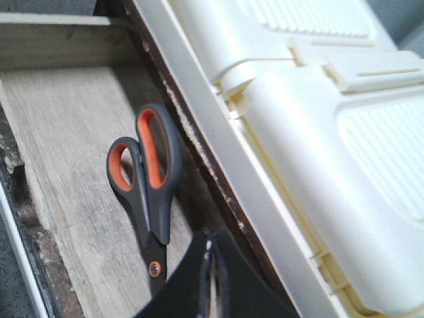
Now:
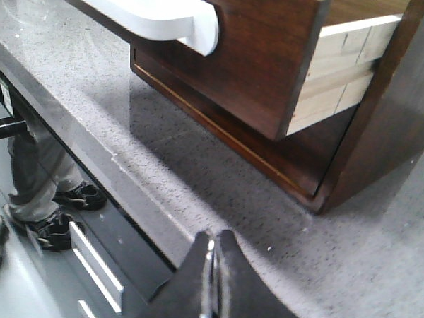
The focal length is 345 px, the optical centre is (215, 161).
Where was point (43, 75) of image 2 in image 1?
out of view
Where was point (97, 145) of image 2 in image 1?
out of view
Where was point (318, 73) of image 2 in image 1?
out of view
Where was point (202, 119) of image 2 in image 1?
hidden
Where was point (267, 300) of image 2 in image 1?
on the gripper
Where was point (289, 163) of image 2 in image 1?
out of view
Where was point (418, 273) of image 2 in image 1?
out of view
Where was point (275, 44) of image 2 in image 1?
out of view
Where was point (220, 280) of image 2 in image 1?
on the gripper
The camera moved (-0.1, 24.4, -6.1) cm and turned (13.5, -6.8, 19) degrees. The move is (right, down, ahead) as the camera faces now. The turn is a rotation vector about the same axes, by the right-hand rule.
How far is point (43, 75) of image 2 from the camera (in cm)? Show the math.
Same point in image 1: out of view, so can't triangulate
Depth ≈ 44.8 cm
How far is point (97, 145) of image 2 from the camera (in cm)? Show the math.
Same point in image 1: out of view, so can't triangulate
Depth ≈ 36.1 cm
